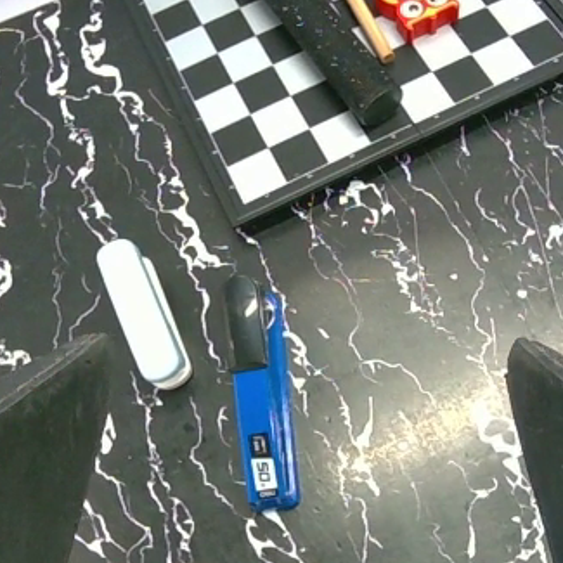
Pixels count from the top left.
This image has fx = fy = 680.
Need the closer of the black microphone and the stapler to the camera.
Answer: Of the black microphone and the stapler, the camera is closer to the stapler.
How long is the stapler in reality?
Answer: Judging from the image, the stapler is about 0.144m long.
If I drew a straight line from the stapler at (258, 406) to the black microphone at (314, 18), how long would it be?
Answer: In the real scene, the stapler and the black microphone are separated by 0.299m, point to point.
